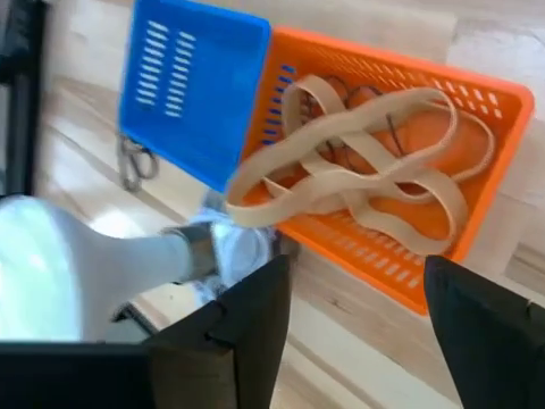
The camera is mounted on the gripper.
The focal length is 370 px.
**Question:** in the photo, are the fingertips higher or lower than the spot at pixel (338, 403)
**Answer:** higher

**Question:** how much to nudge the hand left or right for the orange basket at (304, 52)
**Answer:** left 23 mm

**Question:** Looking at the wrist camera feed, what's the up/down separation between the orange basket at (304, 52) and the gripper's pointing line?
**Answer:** up 65 mm

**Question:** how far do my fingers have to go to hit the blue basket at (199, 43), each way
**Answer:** left 124 mm, up 77 mm and forward 263 mm

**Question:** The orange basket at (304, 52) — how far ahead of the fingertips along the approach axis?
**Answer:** approximately 153 mm

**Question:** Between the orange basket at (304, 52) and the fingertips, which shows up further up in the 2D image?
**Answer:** the orange basket at (304, 52)

